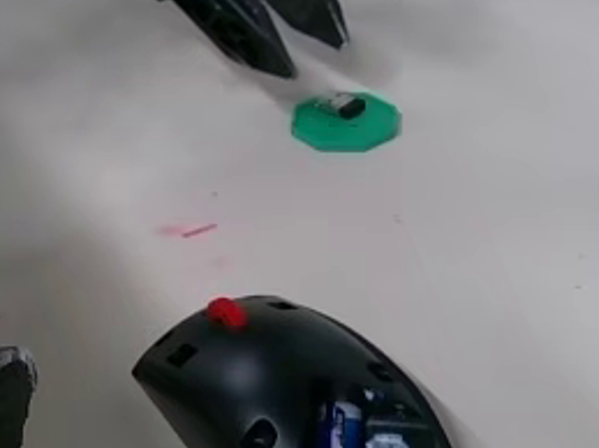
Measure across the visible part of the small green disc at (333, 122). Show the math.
Real size ≈ 4.6 cm
Edge pixels: (292, 122), (401, 122)
Size in the image = 401 − 292 = 109 px
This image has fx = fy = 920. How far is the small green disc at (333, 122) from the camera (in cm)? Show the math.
Depth = focal length × real size ÷ size in the image = 920 × 4.6 ÷ 109 = 38.8 cm
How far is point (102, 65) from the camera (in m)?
0.458
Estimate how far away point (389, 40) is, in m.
0.458
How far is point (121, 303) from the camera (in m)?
0.317
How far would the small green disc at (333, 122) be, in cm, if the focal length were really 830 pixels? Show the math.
Depth = focal length × real size ÷ size in the image = 830 × 4.6 ÷ 109 = 35.0 cm
